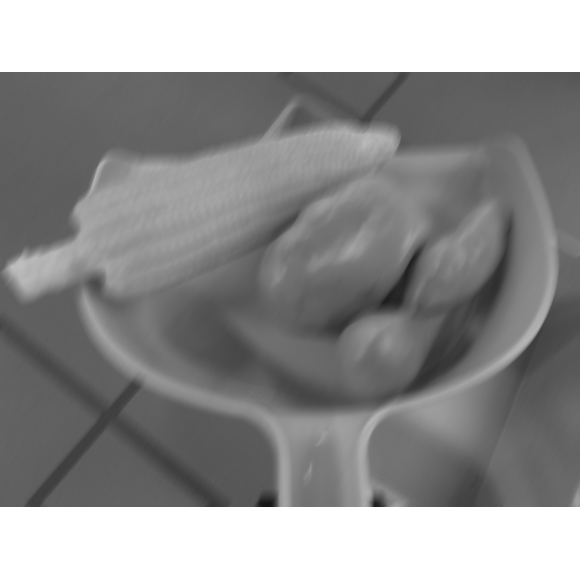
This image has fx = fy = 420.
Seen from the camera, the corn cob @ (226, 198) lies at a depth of 18.2 centimeters.
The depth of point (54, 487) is 33.9 centimeters.
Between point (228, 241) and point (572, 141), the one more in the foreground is point (228, 241).
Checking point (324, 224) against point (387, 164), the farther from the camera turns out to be point (387, 164).
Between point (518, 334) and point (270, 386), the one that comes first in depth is point (518, 334).
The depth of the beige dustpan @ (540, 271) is 19.1 centimeters.
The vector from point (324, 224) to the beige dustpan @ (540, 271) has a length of 10.1 centimeters.
